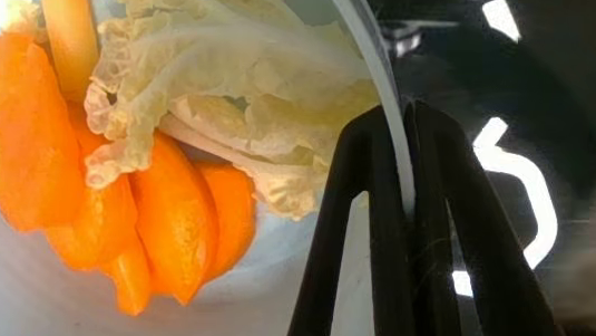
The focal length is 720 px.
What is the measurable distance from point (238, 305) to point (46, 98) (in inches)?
2.56

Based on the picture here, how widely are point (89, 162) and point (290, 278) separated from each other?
55 millimetres

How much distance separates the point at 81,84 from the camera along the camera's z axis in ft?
0.490

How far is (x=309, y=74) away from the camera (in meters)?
0.144

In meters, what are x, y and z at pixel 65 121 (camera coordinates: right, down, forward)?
(-0.046, -0.009, 0.146)

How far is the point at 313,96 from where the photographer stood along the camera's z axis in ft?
0.471

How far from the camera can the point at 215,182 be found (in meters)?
0.153

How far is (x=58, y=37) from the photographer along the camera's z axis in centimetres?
14.9

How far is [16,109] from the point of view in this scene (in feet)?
0.481

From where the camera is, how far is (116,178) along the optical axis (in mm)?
146

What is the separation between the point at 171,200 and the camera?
14.8 cm

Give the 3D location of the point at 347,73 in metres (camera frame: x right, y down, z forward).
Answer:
(0.010, -0.019, 0.143)

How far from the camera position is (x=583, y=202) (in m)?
0.764

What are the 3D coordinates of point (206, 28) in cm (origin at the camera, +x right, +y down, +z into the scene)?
(-1.8, -2.8, 14.5)
